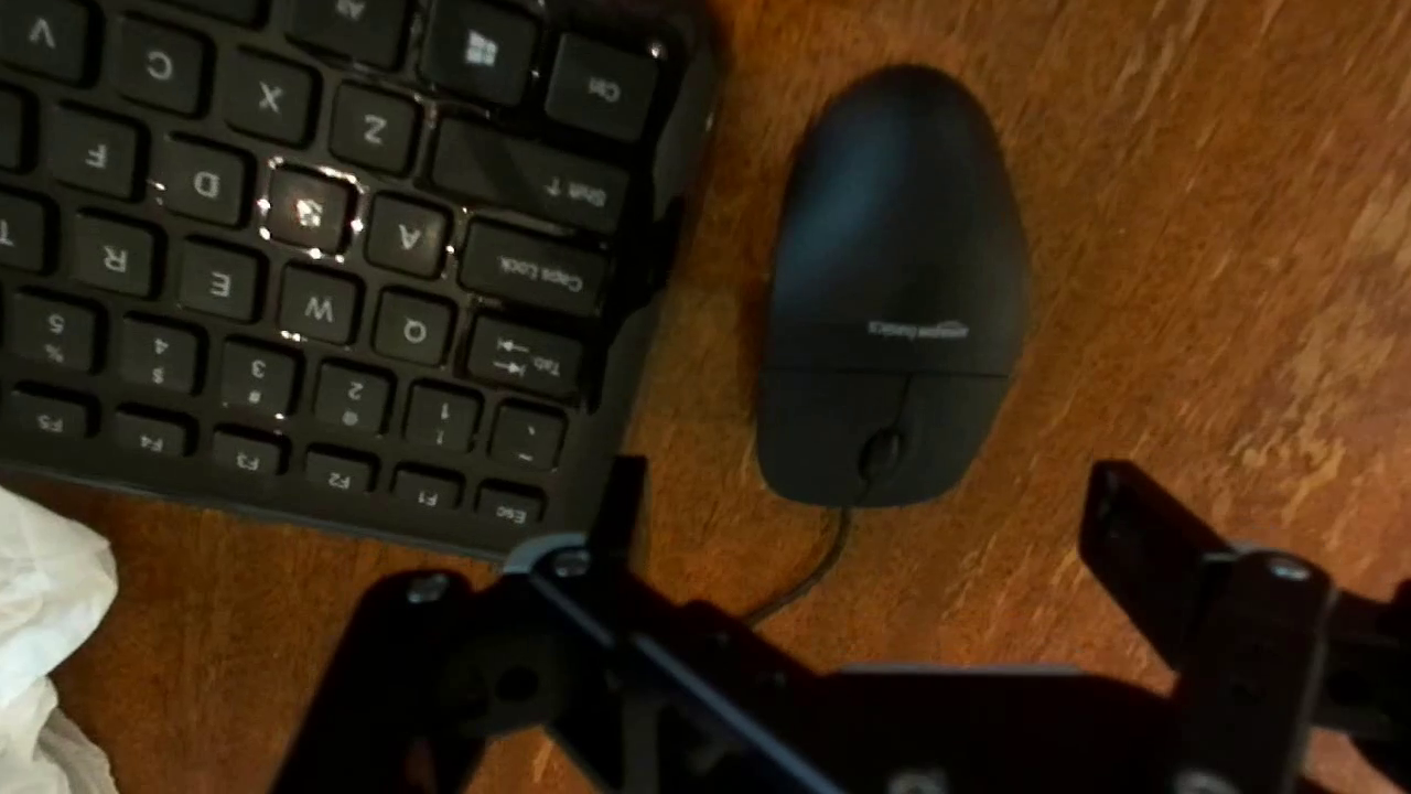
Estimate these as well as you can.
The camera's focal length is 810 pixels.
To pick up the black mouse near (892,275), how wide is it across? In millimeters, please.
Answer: ~58 mm
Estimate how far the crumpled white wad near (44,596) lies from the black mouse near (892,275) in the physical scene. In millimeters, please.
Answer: ~209 mm
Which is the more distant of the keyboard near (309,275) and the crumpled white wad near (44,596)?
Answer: The crumpled white wad
